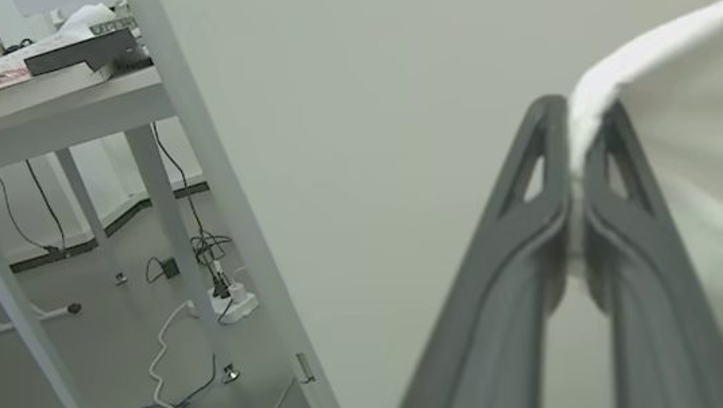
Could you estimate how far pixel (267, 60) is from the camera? That's 57.2 centimetres.
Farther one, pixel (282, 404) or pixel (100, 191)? Pixel (100, 191) is further.
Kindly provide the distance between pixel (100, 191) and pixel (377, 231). Around 264.0 centimetres, point to point.
